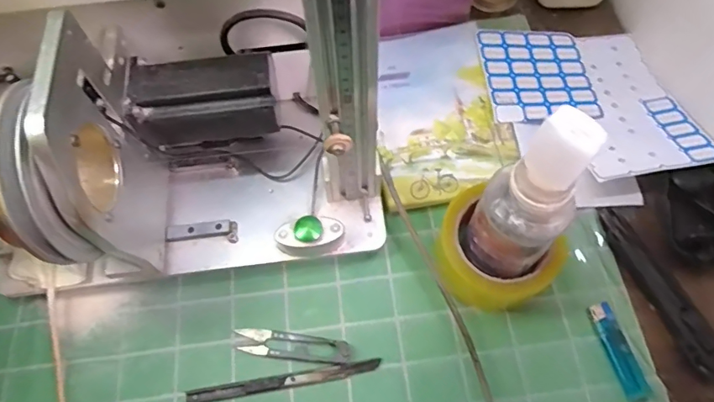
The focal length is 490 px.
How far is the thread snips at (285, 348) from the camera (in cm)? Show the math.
Edge pixels: (233, 339), (353, 354)
Actual span ≈ 10.5 cm
Span in the image = sqrt((353 - 233)^2 + (354 - 339)^2) = 121 px
Depth = focal length * actual span / span in the image = 490 * 10.5 / 121 = 42.5 cm
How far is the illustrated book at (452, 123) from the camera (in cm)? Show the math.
Edge pixels: (447, 27), (447, 202)
Actual span ≈ 18.4 cm
Span in the image = 202 - 27 = 175 px
Depth = focal length * actual span / span in the image = 490 * 18.4 / 175 = 51.5 cm
